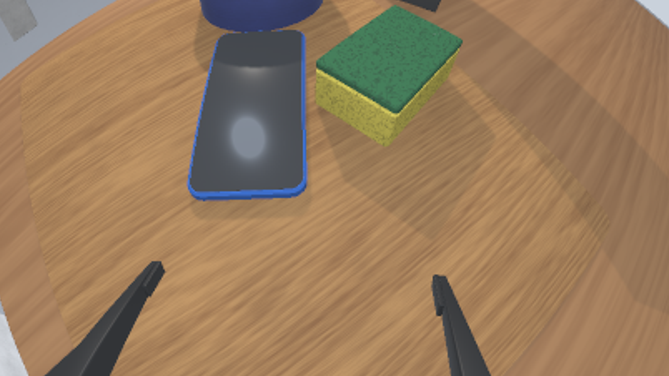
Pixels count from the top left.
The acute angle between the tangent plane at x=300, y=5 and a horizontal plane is 90°.
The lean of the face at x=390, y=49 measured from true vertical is 90°.
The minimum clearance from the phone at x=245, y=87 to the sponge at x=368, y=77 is 0.007 m.
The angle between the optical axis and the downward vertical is 28°.
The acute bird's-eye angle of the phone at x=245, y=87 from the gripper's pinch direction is 83°.
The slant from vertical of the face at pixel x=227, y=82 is 90°.
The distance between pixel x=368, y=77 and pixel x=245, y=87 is 0.085 m.
